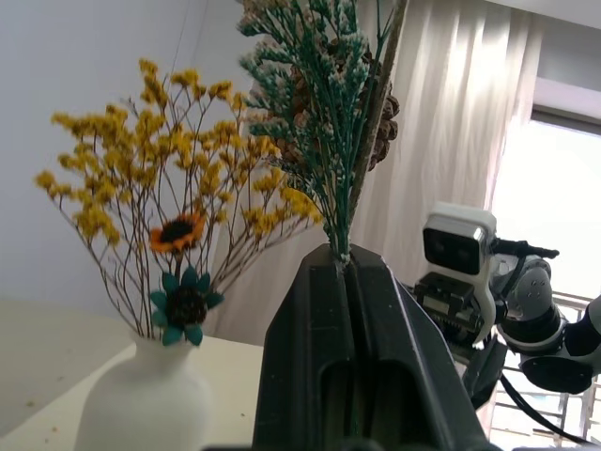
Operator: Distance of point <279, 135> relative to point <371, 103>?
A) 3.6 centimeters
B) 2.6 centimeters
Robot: B) 2.6 centimeters
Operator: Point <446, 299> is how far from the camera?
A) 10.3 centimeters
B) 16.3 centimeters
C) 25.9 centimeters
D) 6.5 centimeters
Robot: C) 25.9 centimeters
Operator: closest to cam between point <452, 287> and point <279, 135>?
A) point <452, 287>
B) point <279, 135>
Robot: B) point <279, 135>
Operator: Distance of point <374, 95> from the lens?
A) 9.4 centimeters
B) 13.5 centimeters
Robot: A) 9.4 centimeters
